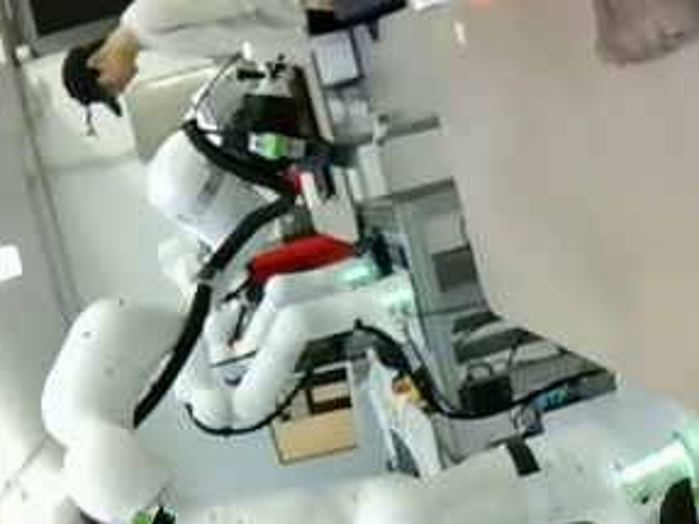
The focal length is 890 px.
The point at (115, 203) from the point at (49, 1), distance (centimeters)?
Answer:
About 148.3 centimeters
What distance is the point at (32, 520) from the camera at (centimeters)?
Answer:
About 388.2 centimeters
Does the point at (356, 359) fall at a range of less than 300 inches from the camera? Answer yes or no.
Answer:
Yes
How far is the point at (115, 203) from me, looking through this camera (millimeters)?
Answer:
About 5552 millimeters
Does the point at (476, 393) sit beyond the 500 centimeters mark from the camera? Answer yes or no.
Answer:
No
